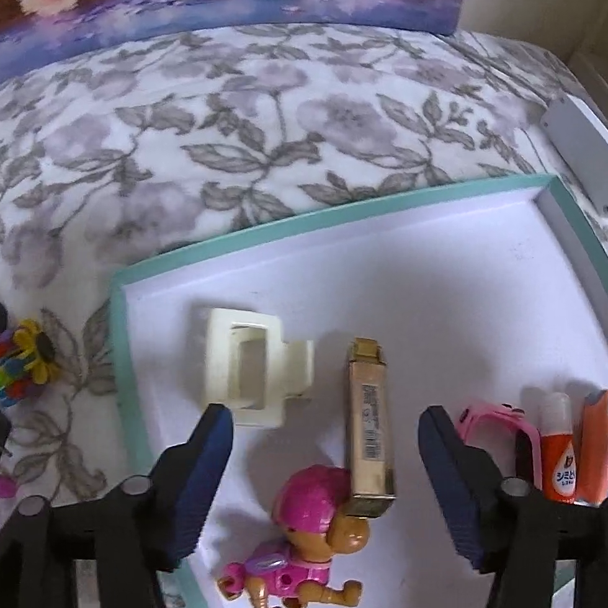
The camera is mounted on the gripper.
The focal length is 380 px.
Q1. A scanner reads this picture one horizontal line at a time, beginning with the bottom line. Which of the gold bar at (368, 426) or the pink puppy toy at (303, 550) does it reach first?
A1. the pink puppy toy

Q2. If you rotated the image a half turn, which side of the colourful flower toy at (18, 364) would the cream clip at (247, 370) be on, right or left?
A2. left

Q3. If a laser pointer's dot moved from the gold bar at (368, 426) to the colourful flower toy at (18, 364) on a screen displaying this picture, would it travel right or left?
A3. left

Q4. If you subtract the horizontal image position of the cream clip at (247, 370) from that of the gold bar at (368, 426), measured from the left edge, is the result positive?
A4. yes

